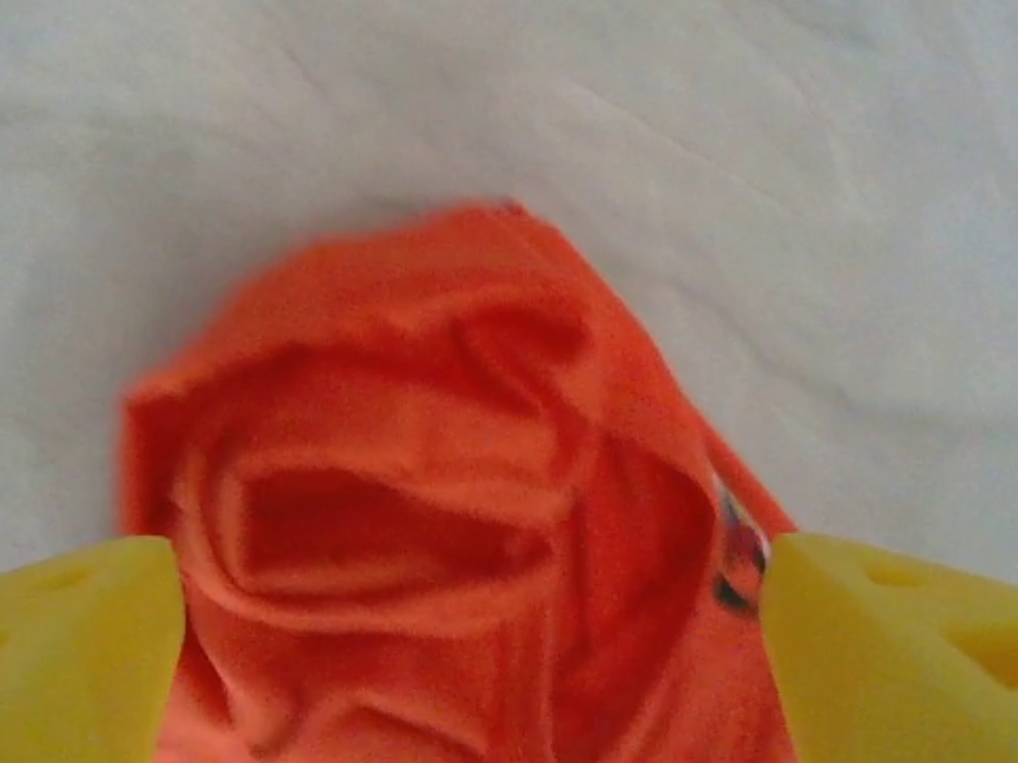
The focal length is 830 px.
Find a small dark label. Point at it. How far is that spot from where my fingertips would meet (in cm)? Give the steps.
Where the fingertips would meet: pixel (471, 579), depth ≈ 9.3 cm
Small dark label: pixel (730, 568), depth ≈ 26.0 cm
Ahead = object depth − fingertip depth = 26.0 − 9.3 = 16.7 cm
Right of the fingertips ≈ 8.3 cm
Down from the fingertips ≈ 6.0 cm
Total distance = √(ahead² + right² + down²) = √(16.7² + 8.3² + 6.0²) = 19.6 cm
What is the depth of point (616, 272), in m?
0.270
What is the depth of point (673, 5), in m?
0.269
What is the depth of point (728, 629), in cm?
26.8
